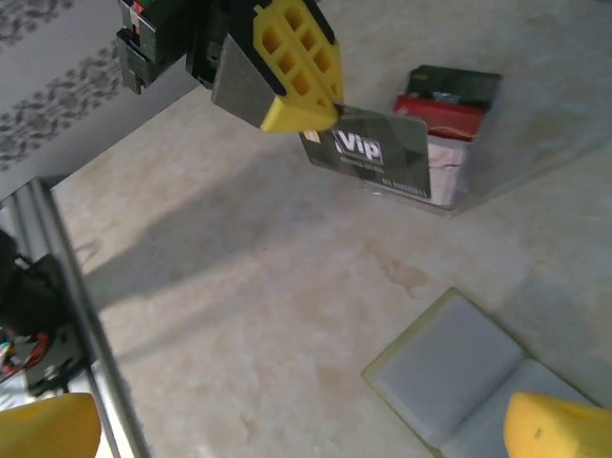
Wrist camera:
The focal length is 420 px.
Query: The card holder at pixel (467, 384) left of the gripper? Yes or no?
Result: No
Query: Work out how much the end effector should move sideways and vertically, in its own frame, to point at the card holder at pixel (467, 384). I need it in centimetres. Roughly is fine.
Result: Right by 12 cm / down by 14 cm.
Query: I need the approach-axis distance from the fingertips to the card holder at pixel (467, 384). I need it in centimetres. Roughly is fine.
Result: Approximately 16 cm.
